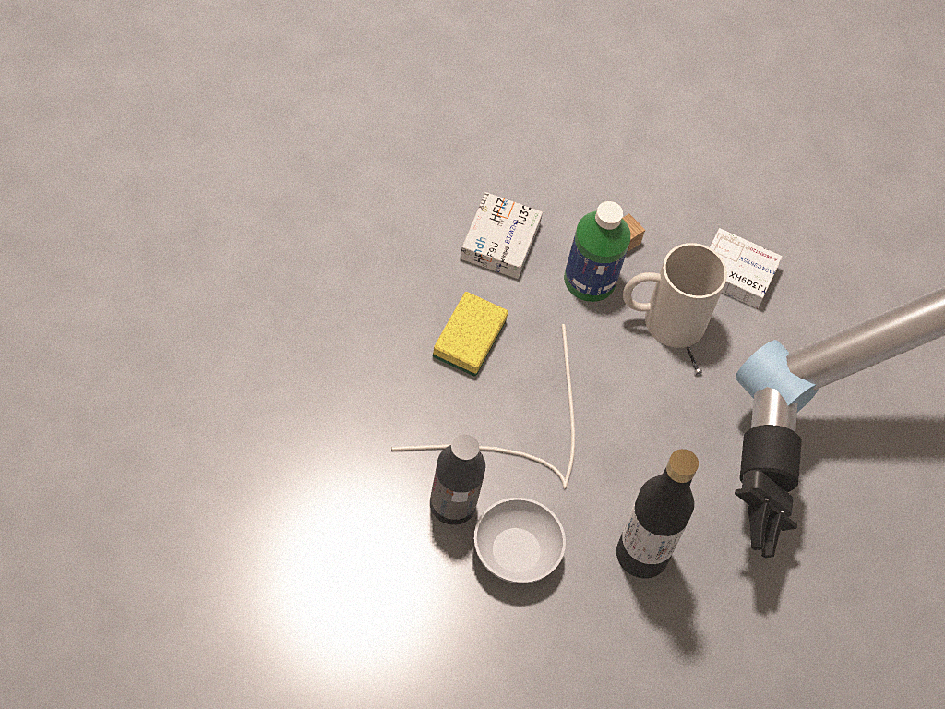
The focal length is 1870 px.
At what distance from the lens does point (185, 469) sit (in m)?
2.08

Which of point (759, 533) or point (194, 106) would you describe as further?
point (194, 106)

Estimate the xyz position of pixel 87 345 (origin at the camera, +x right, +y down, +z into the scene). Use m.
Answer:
(-0.443, -0.010, 2.149)

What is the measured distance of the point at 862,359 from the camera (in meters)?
2.07

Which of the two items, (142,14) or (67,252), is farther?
(142,14)

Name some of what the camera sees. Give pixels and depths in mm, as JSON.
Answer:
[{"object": "bottle", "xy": [597, 253], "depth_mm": 2160}]

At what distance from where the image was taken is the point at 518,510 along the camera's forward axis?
81.96 inches

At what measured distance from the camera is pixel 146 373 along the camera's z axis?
2139 millimetres

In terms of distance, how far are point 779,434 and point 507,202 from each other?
0.46 m

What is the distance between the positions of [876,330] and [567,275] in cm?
38.4

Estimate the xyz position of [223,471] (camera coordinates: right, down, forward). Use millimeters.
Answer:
(-278, 130, 2088)

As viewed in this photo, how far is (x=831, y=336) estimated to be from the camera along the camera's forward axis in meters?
2.09

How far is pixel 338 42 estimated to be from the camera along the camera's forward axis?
7.885 ft

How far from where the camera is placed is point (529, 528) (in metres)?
2.09

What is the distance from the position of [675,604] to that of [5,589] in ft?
2.38

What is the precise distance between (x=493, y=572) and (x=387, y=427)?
22.4 cm

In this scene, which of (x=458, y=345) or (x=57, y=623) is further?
(x=458, y=345)

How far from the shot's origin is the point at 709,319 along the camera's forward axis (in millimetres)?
2205
